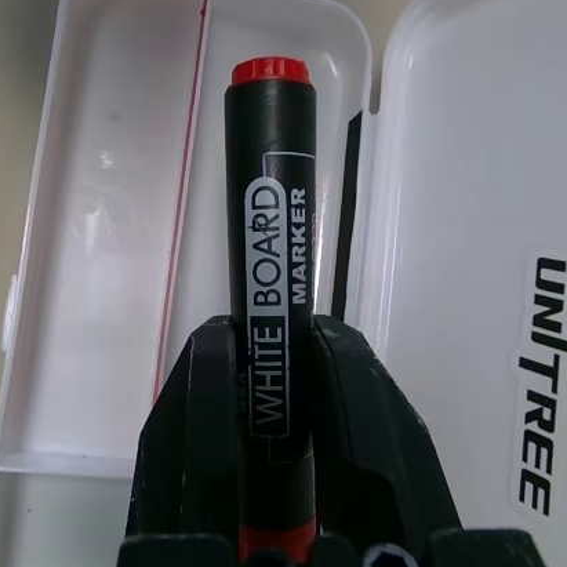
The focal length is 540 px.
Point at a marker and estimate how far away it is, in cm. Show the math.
Position in the image: (269, 97)
Edge pixels: (233, 309), (313, 309)
Span in pixels = 313 - 233 = 80 px
Physical span ~ 1.6 cm
Depth = focal length * physical span / span in pixels = 540 * 1.6 / 80 = 10.8 cm
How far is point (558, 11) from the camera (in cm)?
12.3
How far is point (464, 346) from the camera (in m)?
0.13
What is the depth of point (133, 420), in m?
0.14
